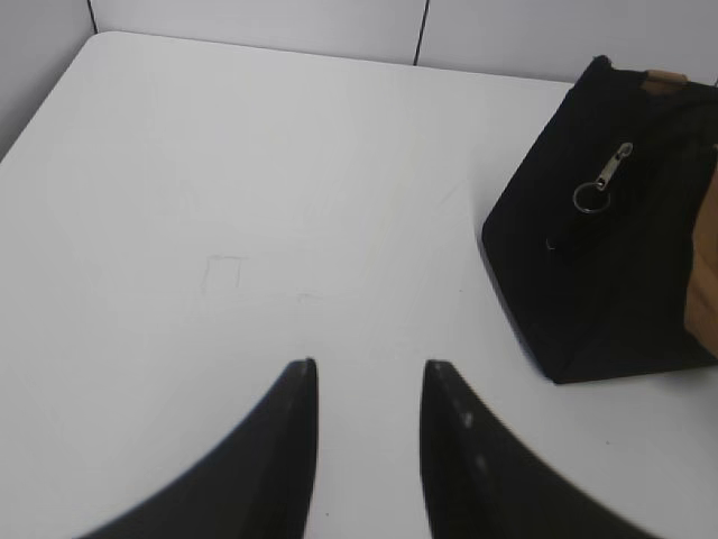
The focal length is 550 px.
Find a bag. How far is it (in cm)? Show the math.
Location: (599, 236)
Opposite edges: (600, 57), (600, 378)
Span in pixels = 378 - 57 = 321 px
Actual span: about 22.0 cm
Distance from the camera = focal length * actual span / span in pixels = 550 * 22.0 / 321 = 37.7 cm
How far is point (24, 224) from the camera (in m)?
0.439
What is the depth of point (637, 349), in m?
0.382
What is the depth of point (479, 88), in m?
0.688
